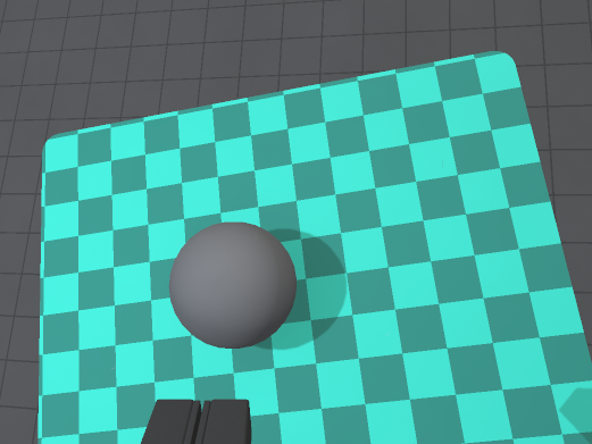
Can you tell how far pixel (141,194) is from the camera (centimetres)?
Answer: 32.9 centimeters.
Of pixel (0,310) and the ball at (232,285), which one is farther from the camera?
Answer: Pixel (0,310).
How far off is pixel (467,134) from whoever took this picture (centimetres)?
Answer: 30.3 centimeters.
